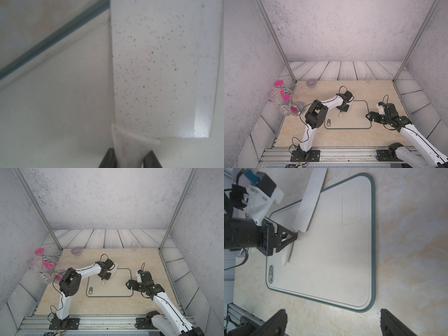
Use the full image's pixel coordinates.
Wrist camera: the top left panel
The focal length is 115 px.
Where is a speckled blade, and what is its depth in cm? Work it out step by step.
Pixel: (162, 63)
Endpoints: (113, 58), (219, 58)
Apparent size = 219 − 113 = 106 px
Real size ≈ 6.6 cm
Distance = focal length × real size ÷ apparent size = 115 × 6.6 ÷ 106 = 7.2 cm
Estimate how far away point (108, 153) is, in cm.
8.3
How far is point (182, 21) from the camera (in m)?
0.069
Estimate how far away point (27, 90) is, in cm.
9.2
